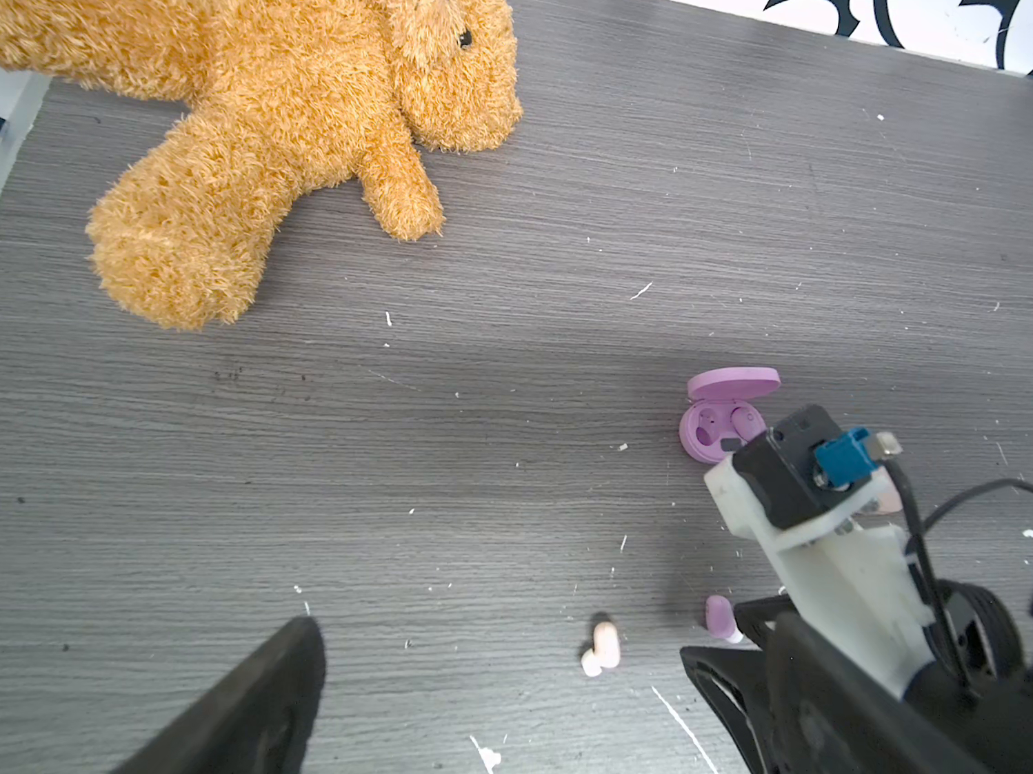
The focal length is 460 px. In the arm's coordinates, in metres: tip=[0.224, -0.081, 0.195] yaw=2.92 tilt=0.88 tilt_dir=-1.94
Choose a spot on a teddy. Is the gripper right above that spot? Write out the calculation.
Teddy: pixel (263, 130)
Going straight down, the gripper lands at: (480, 611)
Error right in the image ~ -0.141 m
Error up in the image ~ 0.243 m
Image right, in the arm's axes = (cos(yaw), sin(yaw)) = (cos(2.92), sin(2.92)) = (-0.976, 0.220)
Image up, in the arm's axes = (-sin(yaw), cos(yaw)) = (-0.220, -0.976)
Move = error right * image right + error up * image up = -0.141 * (-0.976, 0.220) + 0.243 * (-0.220, -0.976) = (0.084, -0.268) m
Target = tip + move = (0.224, -0.081) + (0.084, -0.268) = (0.308, -0.349) m
Distance to move = sqrt(0.084**2 + (-0.268)**2) = 0.281 m
Lined up (within 0.02 m)? 0.281 >= 0.02, so no
